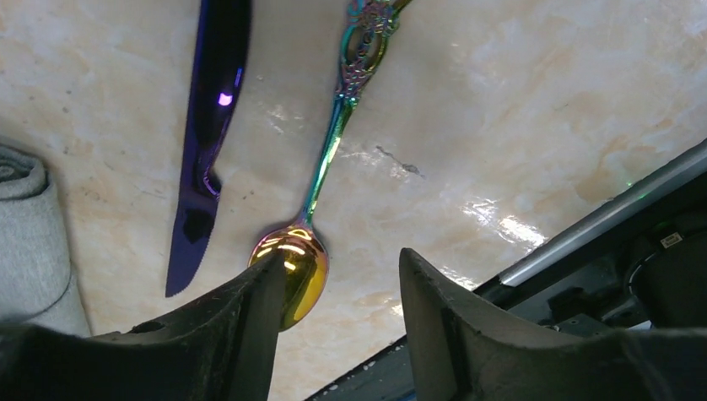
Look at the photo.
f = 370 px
spatial distance the spot at pixel (x=37, y=114) to the spot at pixel (x=218, y=90) (cm) = 8.4
sensor-to-spot at pixel (x=441, y=284) distance (cm) = 10.2
nearer item, the spot at pixel (x=381, y=262) vs the spot at pixel (x=37, y=114) = spot at pixel (x=37, y=114)
the spot at pixel (x=683, y=311) z-depth (cm) = 13.8
the spot at pixel (x=218, y=90) distance from lens (cm) = 13.6
farther item, the spot at pixel (x=481, y=338) vs the spot at pixel (x=561, y=100) = spot at pixel (x=561, y=100)
